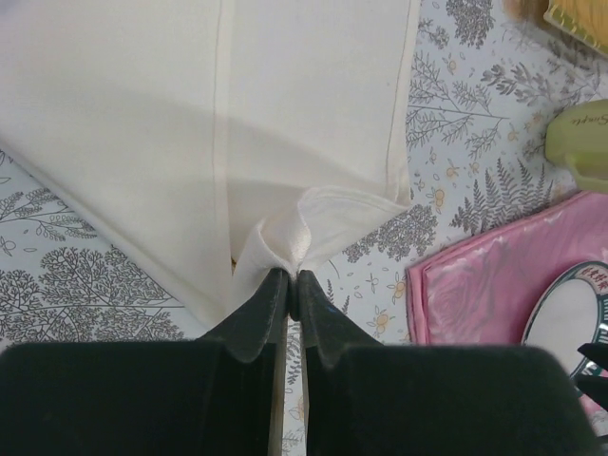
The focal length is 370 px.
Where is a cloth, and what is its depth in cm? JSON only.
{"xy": [233, 119], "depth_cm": 26.2}
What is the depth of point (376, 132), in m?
0.315
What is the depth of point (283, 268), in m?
0.146
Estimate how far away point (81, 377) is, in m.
0.031
